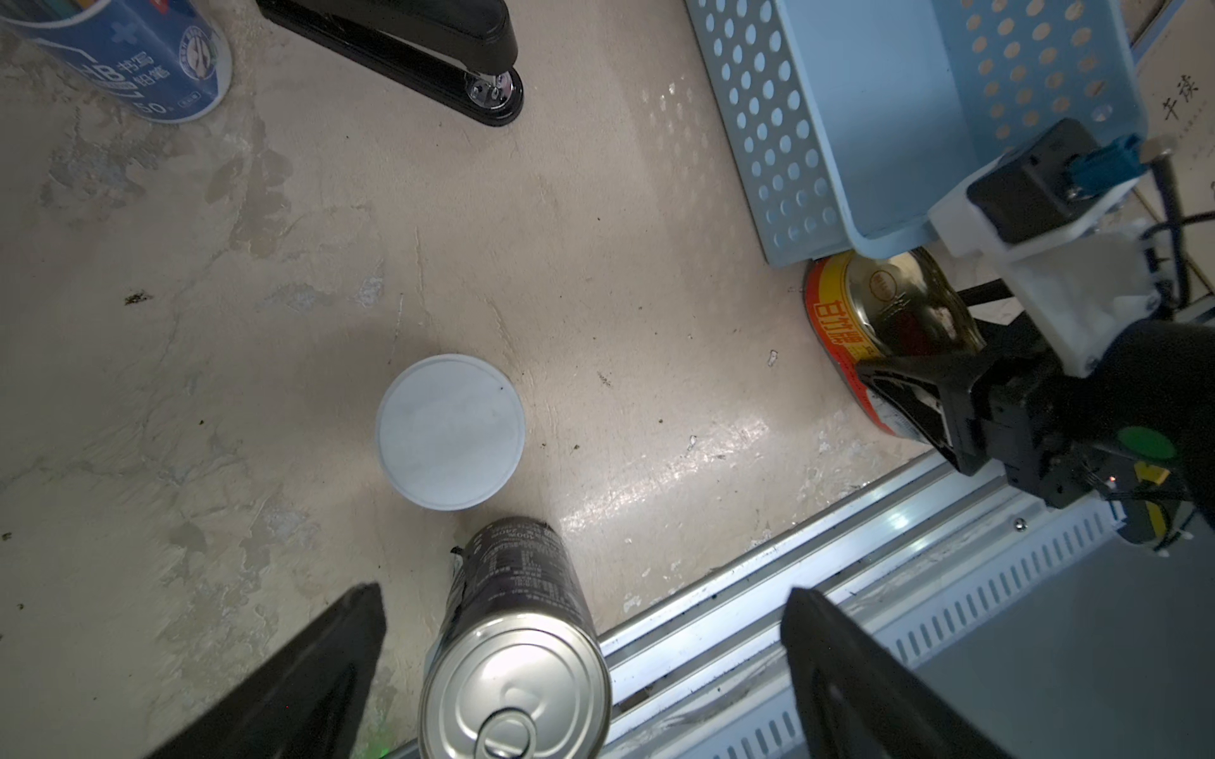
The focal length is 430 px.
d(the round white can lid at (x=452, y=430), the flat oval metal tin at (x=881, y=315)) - 25.9 centimetres
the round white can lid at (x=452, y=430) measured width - 6.5 centimetres
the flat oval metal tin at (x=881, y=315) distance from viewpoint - 26.4 centimetres
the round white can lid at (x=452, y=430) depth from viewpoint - 18.8 centimetres
